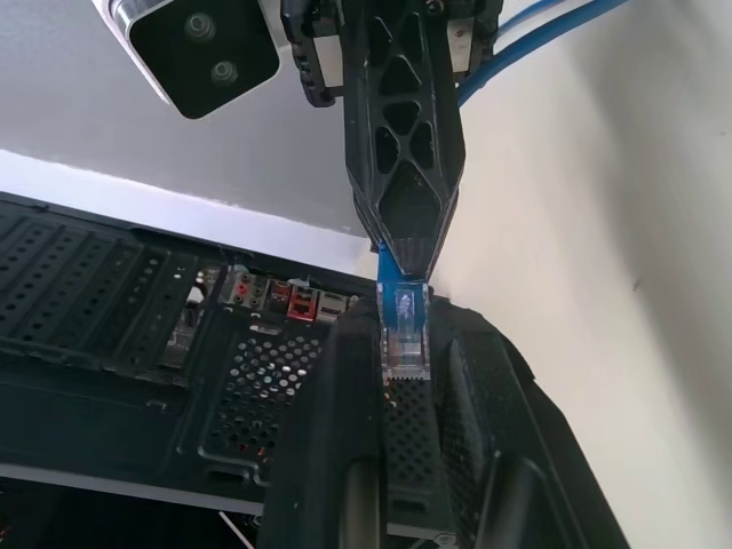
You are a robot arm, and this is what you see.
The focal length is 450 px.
**Question:** Camera-to-spot at pixel (570, 144) range? A rough figure will do.
**Answer:** 25 centimetres.

**Question:** Camera-to-spot at pixel (77, 312) range? A rough figure will do.
**Answer:** 29 centimetres.

**Question:** Camera-to-spot at pixel (386, 175) range? A rough figure will do.
**Answer:** 9 centimetres.

**Question:** Camera-to-spot at pixel (371, 195) range? A rough figure will do.
**Answer:** 9 centimetres.

**Question:** Camera-to-spot at pixel (432, 17) range? A rough figure will do.
**Answer:** 10 centimetres.

**Question:** Camera-to-spot at pixel (365, 307) range? A rough figure will do.
**Answer:** 9 centimetres.

